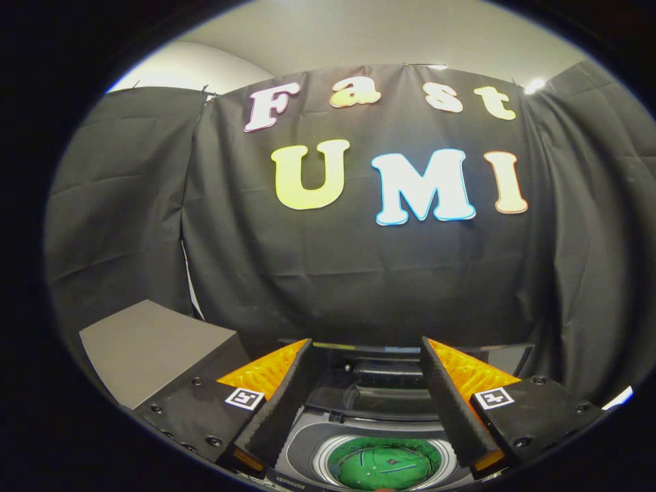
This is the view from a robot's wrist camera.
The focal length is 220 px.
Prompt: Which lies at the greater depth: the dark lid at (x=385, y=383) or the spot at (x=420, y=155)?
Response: spot at (x=420, y=155)

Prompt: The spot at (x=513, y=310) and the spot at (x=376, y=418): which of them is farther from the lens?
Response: spot at (x=513, y=310)

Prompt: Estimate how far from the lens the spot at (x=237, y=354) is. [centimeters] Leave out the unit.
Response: 30.9

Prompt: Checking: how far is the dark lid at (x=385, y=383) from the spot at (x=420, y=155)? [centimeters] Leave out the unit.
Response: 83.9

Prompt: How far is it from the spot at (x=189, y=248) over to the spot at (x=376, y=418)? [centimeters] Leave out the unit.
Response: 103.0

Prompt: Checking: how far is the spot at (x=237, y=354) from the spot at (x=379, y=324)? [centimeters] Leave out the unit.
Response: 63.9

